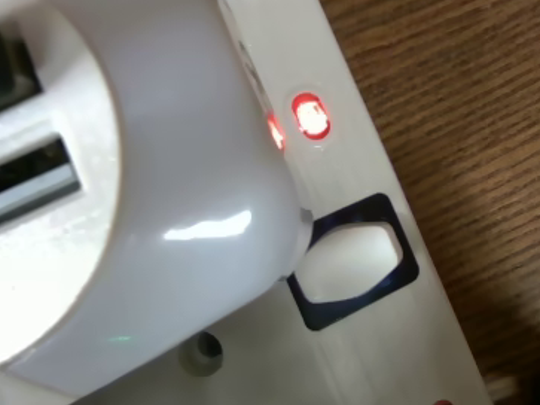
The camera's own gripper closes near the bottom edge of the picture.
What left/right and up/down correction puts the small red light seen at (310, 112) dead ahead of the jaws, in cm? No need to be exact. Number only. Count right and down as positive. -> 0, -5
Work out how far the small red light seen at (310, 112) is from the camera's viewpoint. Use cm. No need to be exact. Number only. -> 8
